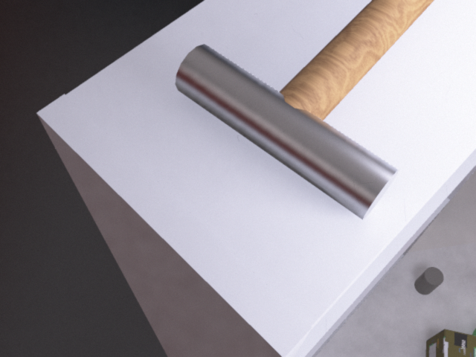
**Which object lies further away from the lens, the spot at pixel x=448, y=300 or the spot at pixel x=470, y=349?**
spot at pixel x=448, y=300

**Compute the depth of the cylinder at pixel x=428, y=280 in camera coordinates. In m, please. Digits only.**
0.868

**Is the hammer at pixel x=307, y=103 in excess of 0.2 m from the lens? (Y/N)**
Y

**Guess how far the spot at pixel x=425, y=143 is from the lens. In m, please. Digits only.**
0.256

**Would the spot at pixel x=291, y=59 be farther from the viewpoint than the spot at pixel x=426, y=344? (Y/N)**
N

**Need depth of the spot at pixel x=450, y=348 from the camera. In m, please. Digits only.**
0.786

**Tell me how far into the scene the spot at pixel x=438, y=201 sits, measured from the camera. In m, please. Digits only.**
0.488

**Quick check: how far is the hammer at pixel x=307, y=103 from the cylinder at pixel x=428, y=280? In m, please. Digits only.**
0.723

